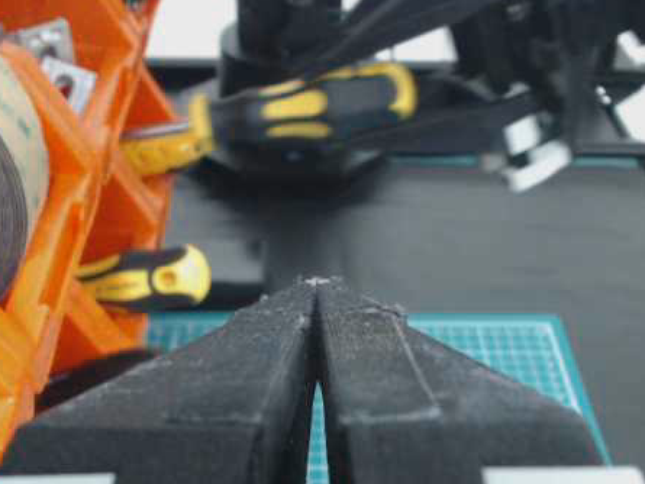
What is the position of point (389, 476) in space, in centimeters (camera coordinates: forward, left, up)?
(6.9, -0.5, -1.8)

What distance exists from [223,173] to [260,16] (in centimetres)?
13.0

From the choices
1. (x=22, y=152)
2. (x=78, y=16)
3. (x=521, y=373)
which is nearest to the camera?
(x=22, y=152)

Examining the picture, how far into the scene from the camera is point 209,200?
71.7 cm

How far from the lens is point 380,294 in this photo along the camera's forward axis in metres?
0.633

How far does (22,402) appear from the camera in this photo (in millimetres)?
228

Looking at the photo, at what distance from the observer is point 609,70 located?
2.915 feet

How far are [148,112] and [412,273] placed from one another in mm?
230

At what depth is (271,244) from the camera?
2.214ft

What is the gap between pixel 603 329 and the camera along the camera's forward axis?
2.006ft

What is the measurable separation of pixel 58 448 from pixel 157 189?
417mm

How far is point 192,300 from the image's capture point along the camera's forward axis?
392 millimetres

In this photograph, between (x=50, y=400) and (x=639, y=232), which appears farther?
(x=639, y=232)

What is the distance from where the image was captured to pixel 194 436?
73mm

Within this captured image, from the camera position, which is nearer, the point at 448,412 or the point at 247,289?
the point at 448,412

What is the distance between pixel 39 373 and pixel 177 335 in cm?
34.9

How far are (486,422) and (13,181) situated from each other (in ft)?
0.663

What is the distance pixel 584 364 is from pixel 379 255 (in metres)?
0.166

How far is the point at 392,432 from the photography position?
0.239ft

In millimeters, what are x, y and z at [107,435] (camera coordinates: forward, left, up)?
(73, 17, -15)

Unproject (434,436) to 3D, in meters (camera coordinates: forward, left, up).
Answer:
(0.073, -0.009, -0.015)

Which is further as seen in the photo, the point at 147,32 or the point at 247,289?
the point at 247,289

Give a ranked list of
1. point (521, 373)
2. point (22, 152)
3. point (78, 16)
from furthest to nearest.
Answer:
point (521, 373), point (78, 16), point (22, 152)
